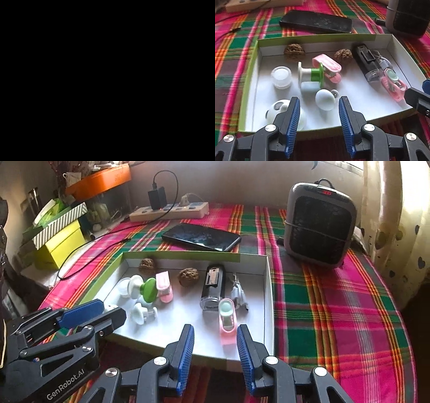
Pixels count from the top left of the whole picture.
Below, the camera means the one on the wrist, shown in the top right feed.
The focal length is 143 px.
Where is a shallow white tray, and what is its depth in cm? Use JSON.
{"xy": [367, 106], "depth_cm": 17.3}
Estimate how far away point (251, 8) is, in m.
0.372
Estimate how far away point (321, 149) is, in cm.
13.4
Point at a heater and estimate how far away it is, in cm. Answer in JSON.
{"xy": [409, 9], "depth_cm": 25.4}
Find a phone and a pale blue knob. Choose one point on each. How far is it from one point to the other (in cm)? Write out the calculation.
Phone: at (316, 21), depth: about 30.1 cm
Pale blue knob: at (325, 102), depth: about 15.6 cm
Offset across the image: about 13.6 cm
Depth offset = 30.1 - 15.6 = 14.5 cm
Distance = sqrt(offset across the image^2 + depth offset^2) = sqrt(13.6^2 + 14.5^2) = 19.9 cm
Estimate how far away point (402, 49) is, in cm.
21.4
